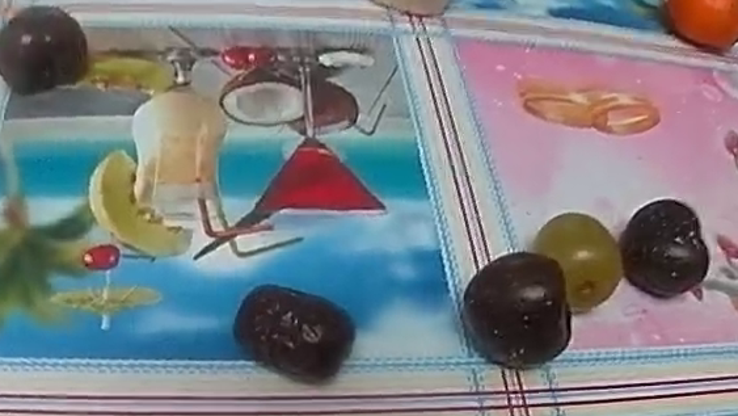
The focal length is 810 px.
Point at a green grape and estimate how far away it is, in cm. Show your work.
Pixel: (577, 242)
Edge pixels: (556, 215), (609, 296)
Apparent size = sqrt((609 - 556)^2 + (296 - 215)^2) = 97 px
Real size ≈ 2.4 cm
Distance from the camera = focal length * real size / apparent size = 810 * 2.4 / 97 = 20.0 cm
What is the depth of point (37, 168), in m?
0.212
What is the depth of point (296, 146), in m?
0.227
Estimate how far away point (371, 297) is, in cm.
19.7
